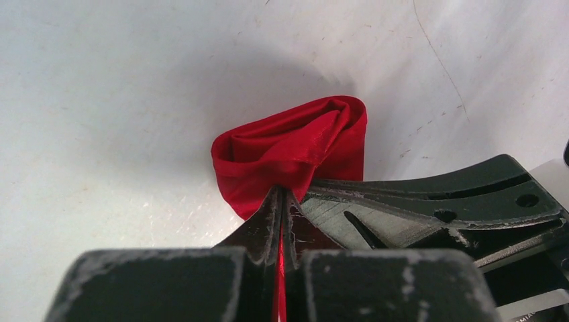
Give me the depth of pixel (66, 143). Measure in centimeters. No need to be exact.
10 cm
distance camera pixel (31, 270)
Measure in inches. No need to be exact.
5 in
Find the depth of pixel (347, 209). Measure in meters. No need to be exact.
0.15 m
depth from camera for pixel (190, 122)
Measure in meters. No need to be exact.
0.13 m
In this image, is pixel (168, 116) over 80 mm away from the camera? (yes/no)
Yes
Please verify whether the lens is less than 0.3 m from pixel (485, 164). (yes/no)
Yes
